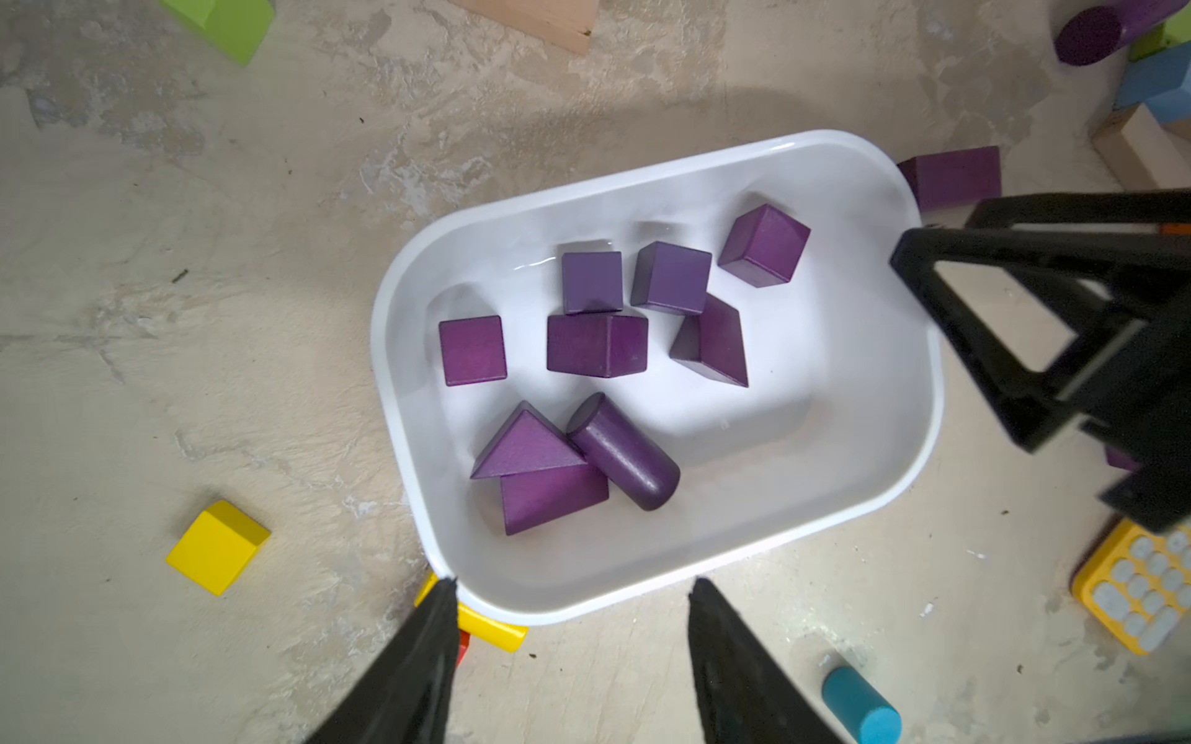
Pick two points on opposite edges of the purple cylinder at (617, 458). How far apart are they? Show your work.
Actual size ~ 2.7 cm
Edges: (604, 473), (642, 433)
Size in the image = sqrt((642 - 604)**2 + (473 - 433)**2) = 55 px
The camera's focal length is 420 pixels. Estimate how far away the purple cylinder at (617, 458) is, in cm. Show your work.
Distance from the camera = focal length * actual size / size in the image = 420 * 2.7 / 55 = 20.6 cm
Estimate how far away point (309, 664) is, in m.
0.227
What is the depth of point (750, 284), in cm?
24.4
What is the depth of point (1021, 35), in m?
0.260
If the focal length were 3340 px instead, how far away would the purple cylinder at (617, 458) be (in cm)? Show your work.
Distance from the camera = focal length * actual size / size in the image = 3340 * 2.7 / 55 = 164.0 cm
